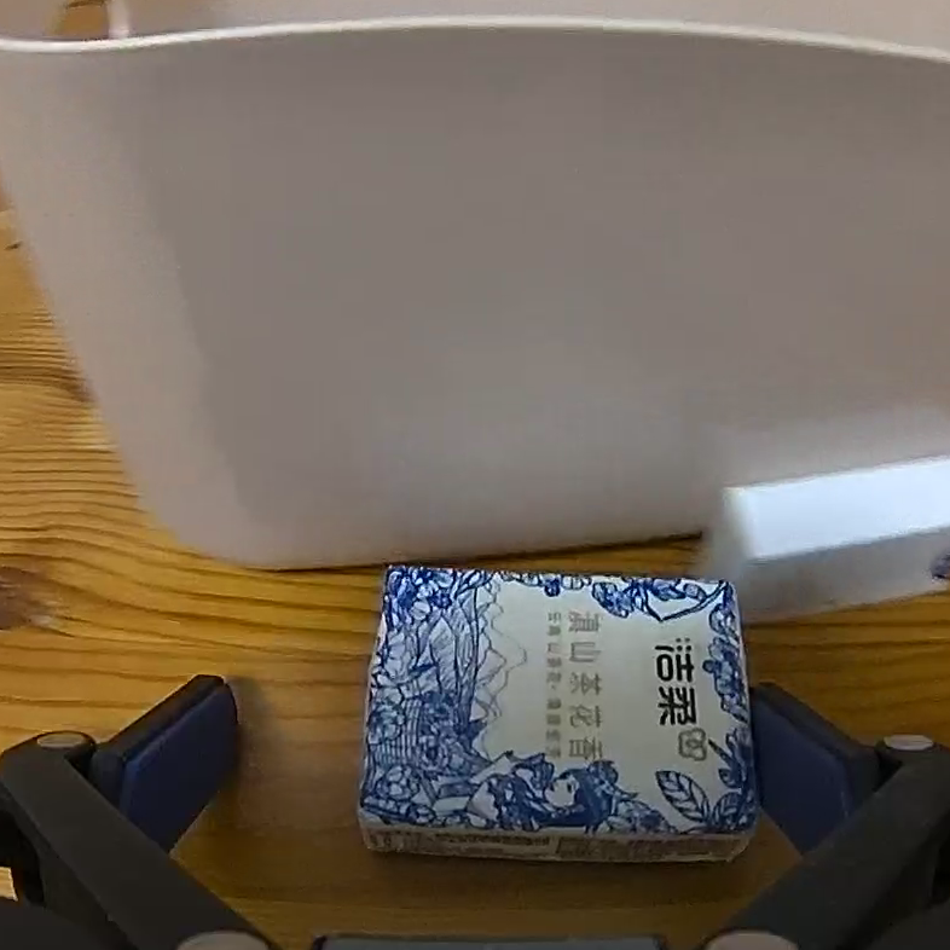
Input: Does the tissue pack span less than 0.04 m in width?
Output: no
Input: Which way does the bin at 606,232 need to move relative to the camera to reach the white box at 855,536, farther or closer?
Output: farther
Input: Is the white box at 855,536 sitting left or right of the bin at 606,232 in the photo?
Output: right
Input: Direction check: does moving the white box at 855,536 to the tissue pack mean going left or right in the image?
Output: left
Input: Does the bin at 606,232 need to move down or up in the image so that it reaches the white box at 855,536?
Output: down
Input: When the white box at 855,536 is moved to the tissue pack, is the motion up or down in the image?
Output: down
